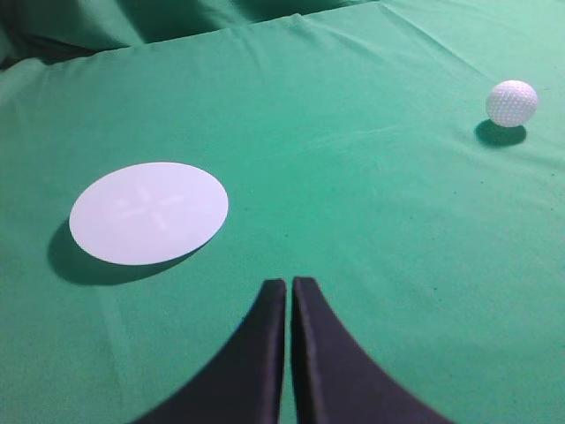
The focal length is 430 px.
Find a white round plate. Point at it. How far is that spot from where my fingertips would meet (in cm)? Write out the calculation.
Where the fingertips would meet: at (290, 311), depth ≈ 12.0 cm
White round plate: at (147, 214), depth ≈ 33.6 cm
Forward = object depth - fingertip depth = 33.6 - 12.0 = 21.6 cm
Right of the fingertips ≈ -10.6 cm
Down from the fingertips ≈ -1.9 cm
Distance = sqrt(forward^2 + right^2 + down^2) = sqrt(21.6^2 + (-10.6)^2 + (-1.9)^2) = 24.1 cm
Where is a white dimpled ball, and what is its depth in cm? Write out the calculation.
Position in the image: (513, 101)
Edge pixels: (512, 80), (512, 126)
Size in pixels = 126 - 80 = 46 px
Actual size ≈ 3.8 cm
Distance = focal length * actual size / size in pixels = 430 * 3.8 / 46 = 35.5 cm
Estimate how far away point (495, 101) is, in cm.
37.1
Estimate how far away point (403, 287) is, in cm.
26.9
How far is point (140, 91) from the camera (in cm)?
52.3
